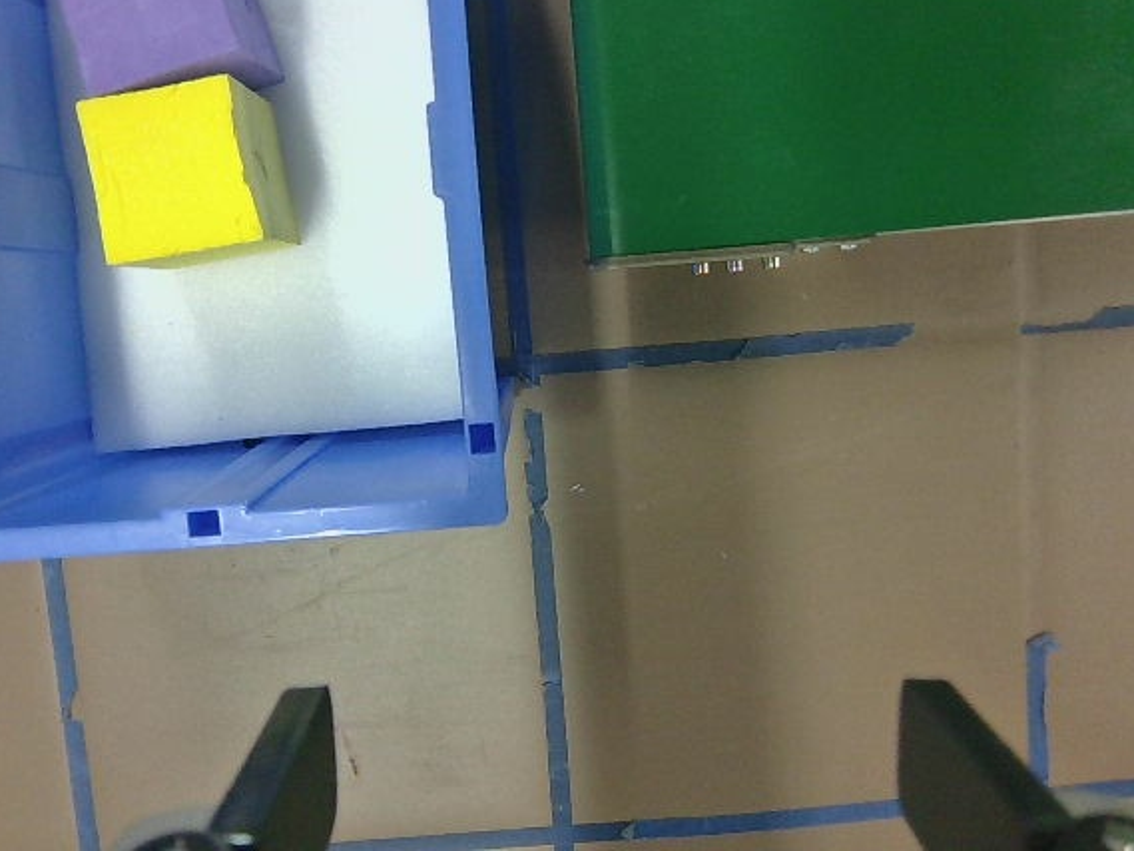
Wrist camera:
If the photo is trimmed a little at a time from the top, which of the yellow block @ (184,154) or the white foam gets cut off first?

The yellow block

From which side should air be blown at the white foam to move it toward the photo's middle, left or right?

Left

